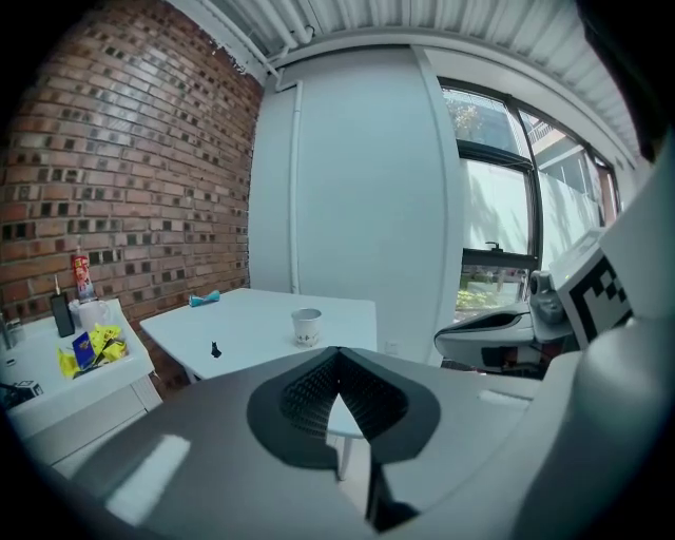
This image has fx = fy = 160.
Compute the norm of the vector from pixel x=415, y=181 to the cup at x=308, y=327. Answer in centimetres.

About 88.4 centimetres, straight-line.

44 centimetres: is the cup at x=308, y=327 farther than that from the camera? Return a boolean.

False

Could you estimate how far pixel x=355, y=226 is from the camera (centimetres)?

It's about 86.8 centimetres away.

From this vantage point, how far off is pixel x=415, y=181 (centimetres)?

It's 75.5 centimetres away.

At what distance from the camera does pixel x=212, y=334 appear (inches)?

14.6 inches, roughly.

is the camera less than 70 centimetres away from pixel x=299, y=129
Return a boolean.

False

